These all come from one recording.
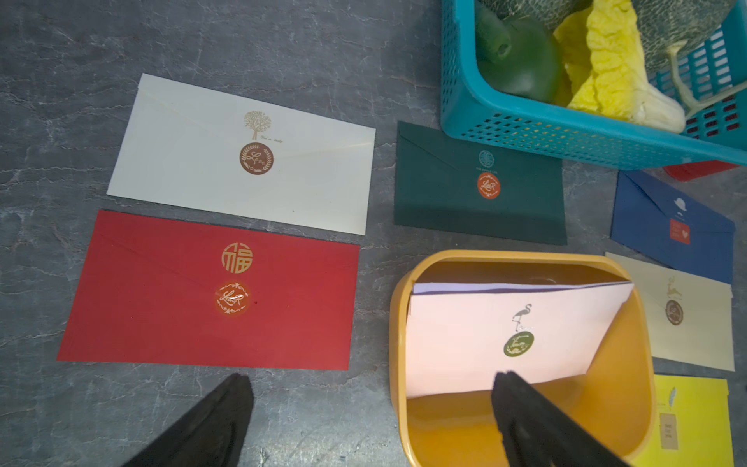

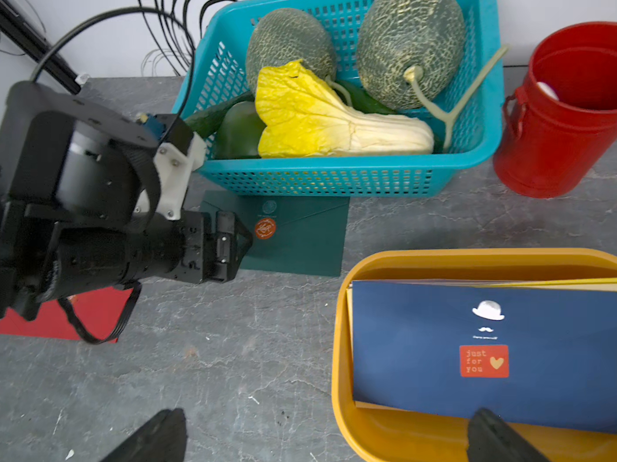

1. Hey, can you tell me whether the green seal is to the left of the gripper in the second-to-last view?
nope
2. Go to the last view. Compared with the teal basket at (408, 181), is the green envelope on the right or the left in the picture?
left
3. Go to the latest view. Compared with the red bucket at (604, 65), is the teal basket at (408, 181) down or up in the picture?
down
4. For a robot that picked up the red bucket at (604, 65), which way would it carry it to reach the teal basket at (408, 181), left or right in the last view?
left
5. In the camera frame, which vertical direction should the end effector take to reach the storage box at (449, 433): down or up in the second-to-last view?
down
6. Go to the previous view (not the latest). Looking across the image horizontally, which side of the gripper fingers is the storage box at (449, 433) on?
right
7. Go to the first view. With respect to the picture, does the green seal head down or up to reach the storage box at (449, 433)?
down
